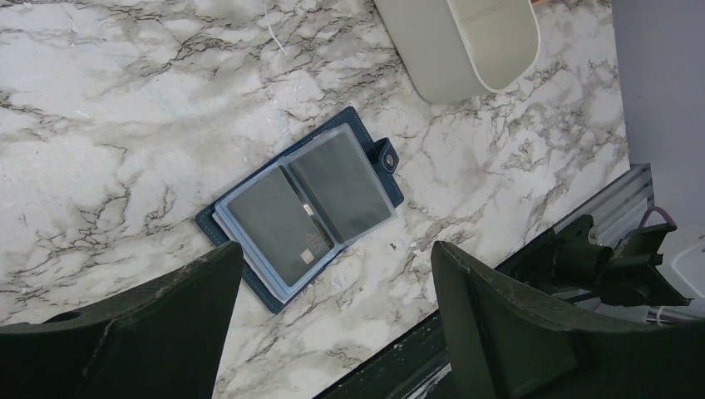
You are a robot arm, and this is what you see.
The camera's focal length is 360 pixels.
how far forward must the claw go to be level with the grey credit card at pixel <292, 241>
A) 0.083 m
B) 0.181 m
A) 0.083 m
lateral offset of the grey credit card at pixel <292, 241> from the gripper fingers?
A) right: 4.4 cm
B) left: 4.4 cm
B) left: 4.4 cm
